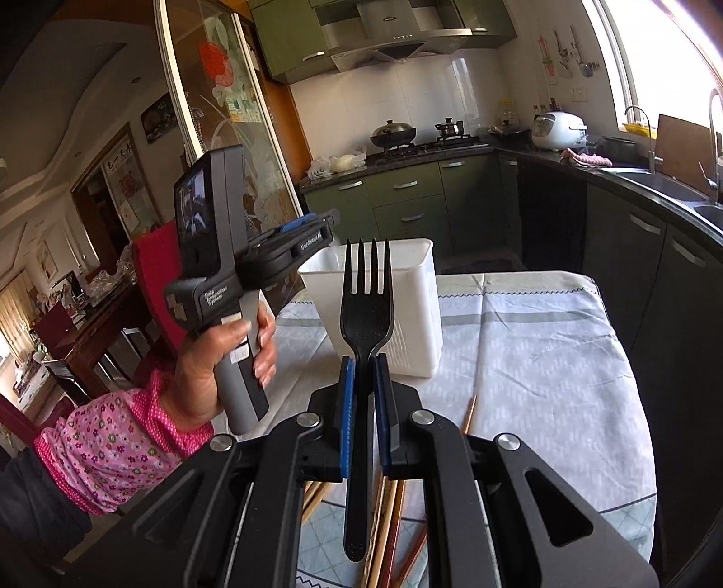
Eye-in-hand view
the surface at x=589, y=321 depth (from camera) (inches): 11.8
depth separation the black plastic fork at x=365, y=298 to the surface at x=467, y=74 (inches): 54.8
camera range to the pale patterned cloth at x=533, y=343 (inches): 12.4
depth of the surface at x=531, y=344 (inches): 12.4
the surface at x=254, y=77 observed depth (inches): 46.0
